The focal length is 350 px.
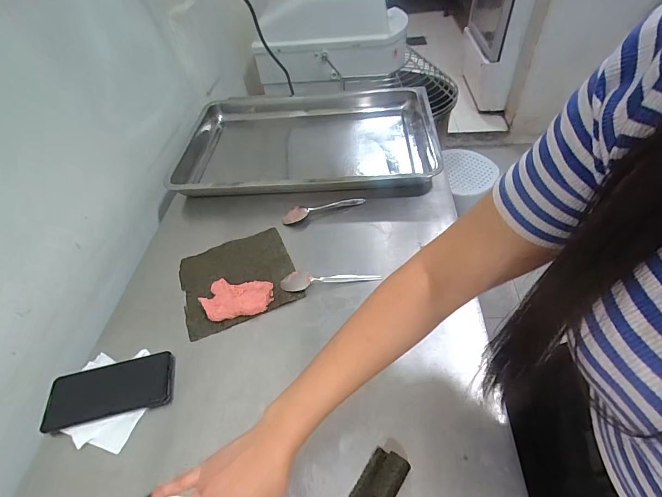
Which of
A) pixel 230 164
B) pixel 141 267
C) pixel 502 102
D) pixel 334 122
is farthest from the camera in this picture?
pixel 502 102

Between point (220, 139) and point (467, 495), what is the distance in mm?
1013

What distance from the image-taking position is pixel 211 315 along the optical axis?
0.560 meters

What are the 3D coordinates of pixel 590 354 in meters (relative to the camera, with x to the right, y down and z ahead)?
(0.143, 0.058, 0.193)

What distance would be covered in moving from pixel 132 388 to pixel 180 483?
8.73 inches

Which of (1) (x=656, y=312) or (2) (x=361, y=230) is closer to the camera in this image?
(1) (x=656, y=312)

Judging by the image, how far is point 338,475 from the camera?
1.354ft

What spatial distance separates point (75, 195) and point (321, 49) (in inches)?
33.18

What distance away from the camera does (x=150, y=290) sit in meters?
0.628

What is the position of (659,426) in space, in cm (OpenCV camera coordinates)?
(15.1, 8.2, 16.1)

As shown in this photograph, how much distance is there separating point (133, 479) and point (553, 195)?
52.7 cm

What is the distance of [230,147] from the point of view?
1.079m

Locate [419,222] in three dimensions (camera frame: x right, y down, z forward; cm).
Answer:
(16.9, -5.1, 67.1)

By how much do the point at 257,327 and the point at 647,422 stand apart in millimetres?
464

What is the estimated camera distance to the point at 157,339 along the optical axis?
0.546 meters

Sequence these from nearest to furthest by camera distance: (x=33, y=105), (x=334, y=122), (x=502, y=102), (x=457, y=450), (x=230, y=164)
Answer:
1. (x=457, y=450)
2. (x=33, y=105)
3. (x=334, y=122)
4. (x=230, y=164)
5. (x=502, y=102)

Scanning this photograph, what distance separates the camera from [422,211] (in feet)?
2.264

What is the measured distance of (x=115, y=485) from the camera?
1.364 ft

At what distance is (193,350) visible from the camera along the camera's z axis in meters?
0.533

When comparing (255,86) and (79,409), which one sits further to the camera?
(255,86)

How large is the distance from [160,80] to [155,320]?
677 millimetres

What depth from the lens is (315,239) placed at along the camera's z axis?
0.656m

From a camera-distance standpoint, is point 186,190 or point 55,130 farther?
point 186,190
